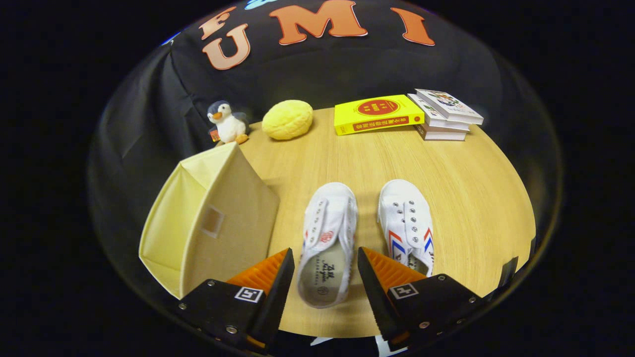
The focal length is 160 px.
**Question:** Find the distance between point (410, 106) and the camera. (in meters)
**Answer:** 0.370 meters

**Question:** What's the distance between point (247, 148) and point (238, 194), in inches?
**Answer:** 14.4 inches

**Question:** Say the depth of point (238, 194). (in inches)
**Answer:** 8.3 inches

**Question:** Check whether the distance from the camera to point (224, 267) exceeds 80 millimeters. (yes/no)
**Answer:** yes

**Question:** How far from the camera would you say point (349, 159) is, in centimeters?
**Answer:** 37.4 centimeters

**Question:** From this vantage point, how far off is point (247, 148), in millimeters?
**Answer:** 510 millimeters

